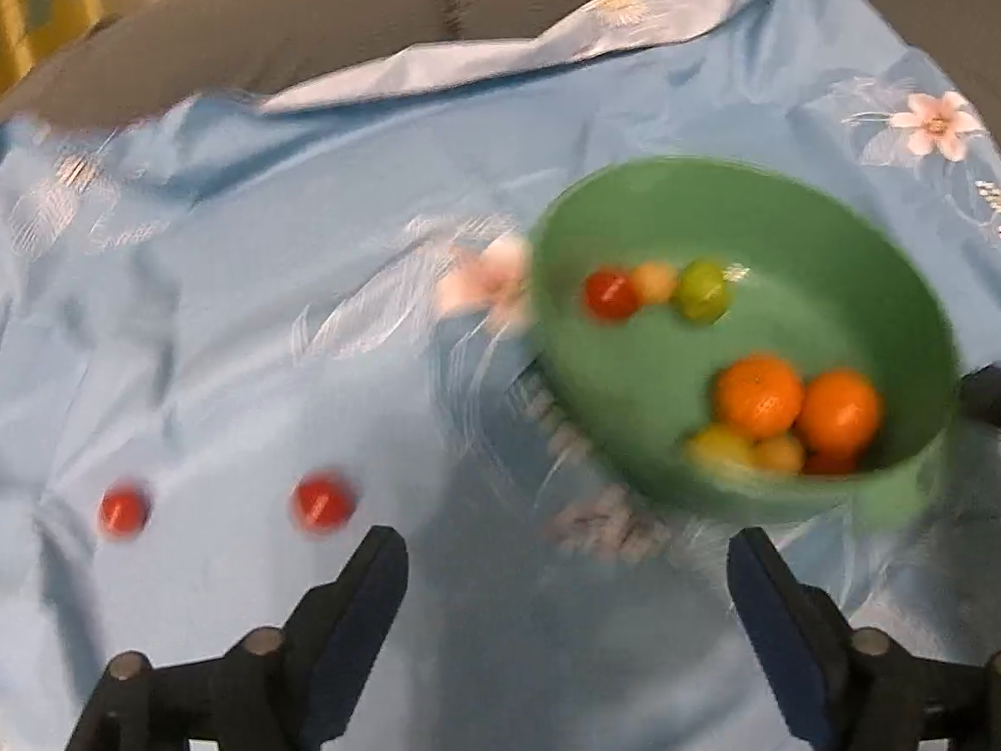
Q1. So how far away from us is the blue floral cloth in this picture?
A1. 287 mm.

Q2. the green fruit seen at x=702, y=296 broader than 10 mm
(Y/N)
A2. Y.

